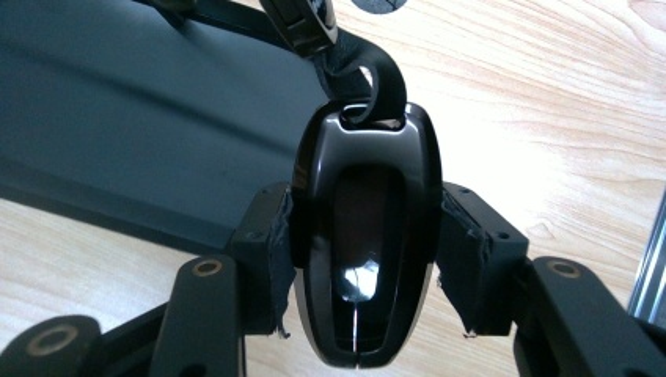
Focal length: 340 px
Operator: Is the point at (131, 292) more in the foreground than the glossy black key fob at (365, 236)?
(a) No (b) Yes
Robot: a
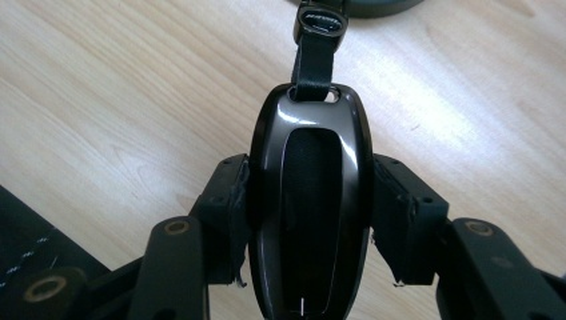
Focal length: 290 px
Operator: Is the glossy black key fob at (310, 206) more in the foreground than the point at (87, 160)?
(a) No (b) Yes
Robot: b
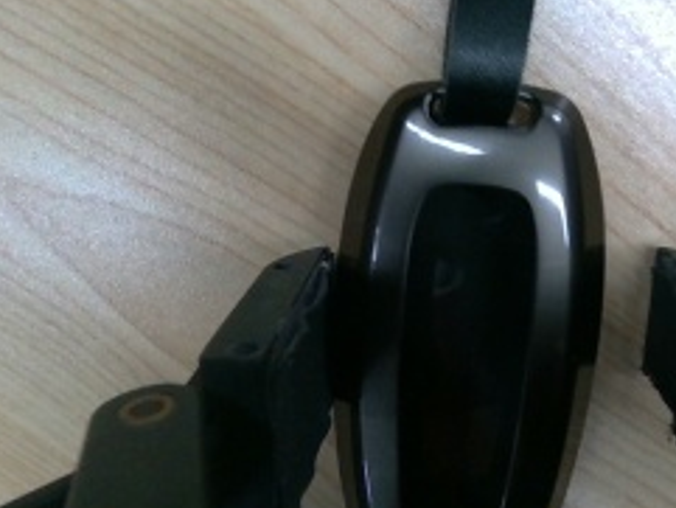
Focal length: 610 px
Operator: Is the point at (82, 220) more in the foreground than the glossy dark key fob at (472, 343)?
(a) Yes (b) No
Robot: b
